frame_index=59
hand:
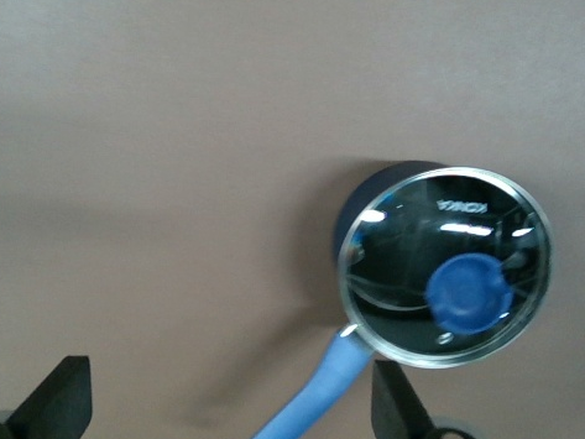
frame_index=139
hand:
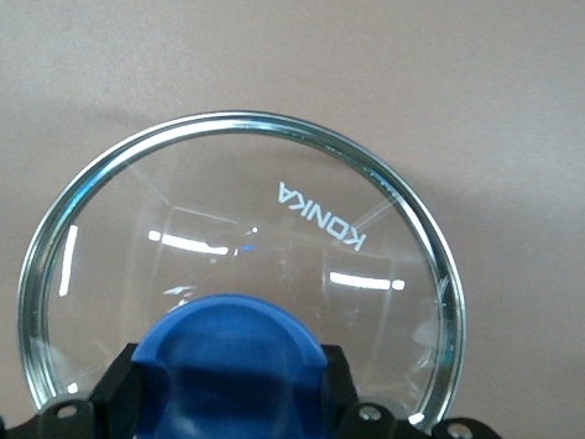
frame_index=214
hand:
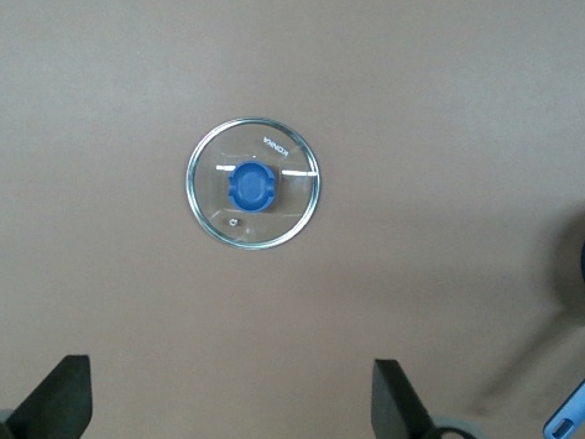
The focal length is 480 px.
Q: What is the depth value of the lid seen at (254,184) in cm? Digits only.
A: 56.6
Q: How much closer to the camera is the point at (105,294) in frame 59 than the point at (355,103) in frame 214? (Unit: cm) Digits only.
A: 14.1
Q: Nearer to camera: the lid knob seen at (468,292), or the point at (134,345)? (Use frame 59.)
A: lid knob seen at (468,292)
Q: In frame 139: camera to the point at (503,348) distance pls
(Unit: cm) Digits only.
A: 33.3
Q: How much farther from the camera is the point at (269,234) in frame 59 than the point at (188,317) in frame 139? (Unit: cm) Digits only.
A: 32.8
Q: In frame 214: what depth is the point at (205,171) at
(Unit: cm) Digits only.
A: 61.9
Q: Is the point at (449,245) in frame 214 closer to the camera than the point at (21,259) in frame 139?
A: no
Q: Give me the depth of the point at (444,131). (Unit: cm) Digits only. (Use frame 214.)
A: 62.5
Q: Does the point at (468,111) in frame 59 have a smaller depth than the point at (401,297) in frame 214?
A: yes
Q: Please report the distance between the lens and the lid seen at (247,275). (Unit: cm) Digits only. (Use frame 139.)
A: 28.7
